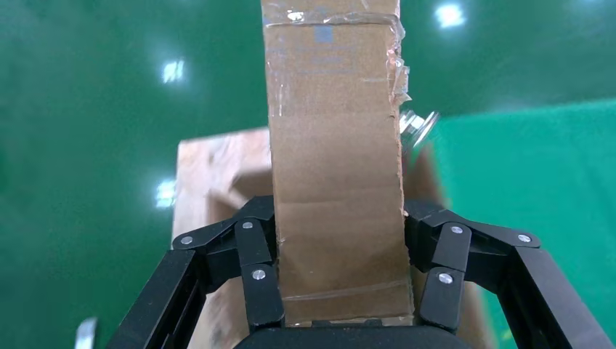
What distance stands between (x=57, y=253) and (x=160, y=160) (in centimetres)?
27.9

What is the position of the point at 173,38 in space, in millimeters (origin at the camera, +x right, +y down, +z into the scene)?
(-304, -316, 707)

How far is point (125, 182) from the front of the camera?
64.2 cm

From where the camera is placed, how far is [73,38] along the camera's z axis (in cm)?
74.8

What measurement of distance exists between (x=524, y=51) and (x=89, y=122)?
2.956 feet

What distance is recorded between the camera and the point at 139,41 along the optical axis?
71.8 centimetres

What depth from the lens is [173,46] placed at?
2.301 feet

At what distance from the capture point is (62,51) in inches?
29.23

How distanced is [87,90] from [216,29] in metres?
0.324

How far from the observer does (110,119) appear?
2.234 ft

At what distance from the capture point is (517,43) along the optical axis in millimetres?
599

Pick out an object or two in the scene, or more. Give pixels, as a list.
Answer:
- box (334, 145)

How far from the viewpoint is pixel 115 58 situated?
71.7 cm

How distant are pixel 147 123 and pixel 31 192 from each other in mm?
287

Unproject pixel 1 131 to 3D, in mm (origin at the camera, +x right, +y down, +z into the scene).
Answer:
(-697, -105, 711)
